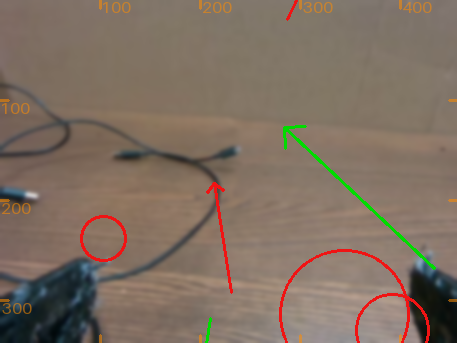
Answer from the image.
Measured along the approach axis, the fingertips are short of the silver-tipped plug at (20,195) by 0.234 m.
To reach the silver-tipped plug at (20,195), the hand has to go left.
